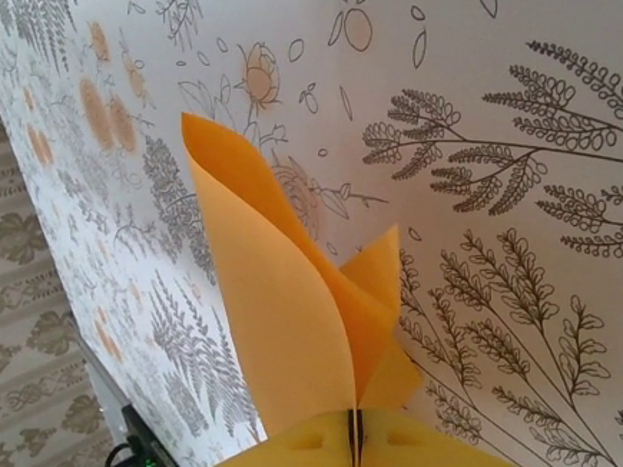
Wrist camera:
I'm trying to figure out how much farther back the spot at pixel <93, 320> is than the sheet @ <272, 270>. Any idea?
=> approximately 47.8 centimeters
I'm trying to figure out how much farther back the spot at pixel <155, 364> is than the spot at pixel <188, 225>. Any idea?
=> approximately 16.8 centimeters
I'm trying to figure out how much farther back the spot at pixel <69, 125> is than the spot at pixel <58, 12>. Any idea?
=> approximately 6.9 centimeters
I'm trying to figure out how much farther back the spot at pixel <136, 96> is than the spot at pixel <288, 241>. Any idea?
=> approximately 14.8 centimeters
